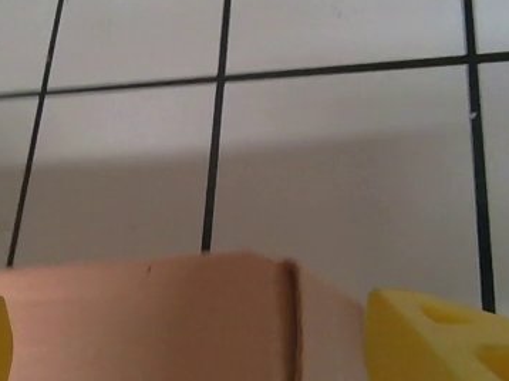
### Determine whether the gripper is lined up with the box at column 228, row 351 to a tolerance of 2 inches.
Yep

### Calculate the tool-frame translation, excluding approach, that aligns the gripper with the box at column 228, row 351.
Right 0.4 inches, then down 0.8 inches

